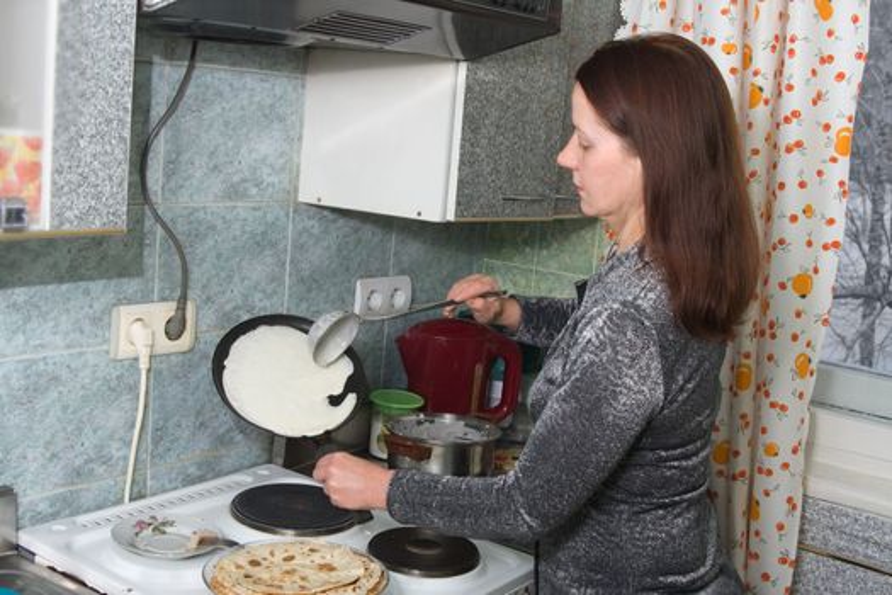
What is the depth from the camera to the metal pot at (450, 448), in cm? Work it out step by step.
Edges: (385, 435), (495, 450)
Real size across the line of sight ~ 18.9 cm
Apparent size = sqrt((495 - 385)**2 + (450 - 435)**2) = 111 px
Focal length ~ 1050 px
Depth = focal length * real size / apparent size = 1050 * 18.9 / 111 = 178.8 cm
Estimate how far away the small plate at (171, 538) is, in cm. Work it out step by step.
Edges: (111, 529), (219, 534)
Real size across the line of sight ~ 15.7 cm
Apparent size = sqrt((219 - 111)**2 + (534 - 529)**2) = 108 px
Depth = focal length * real size / apparent size = 1050 * 15.7 / 108 = 152.6 cm
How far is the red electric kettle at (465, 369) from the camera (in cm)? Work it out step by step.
Edges: (401, 361), (522, 361)
Real size across the line of sight ~ 24.3 cm
Apparent size = 522 - 401 = 121 px
Depth = focal length * real size / apparent size = 1050 * 24.3 / 121 = 210.9 cm
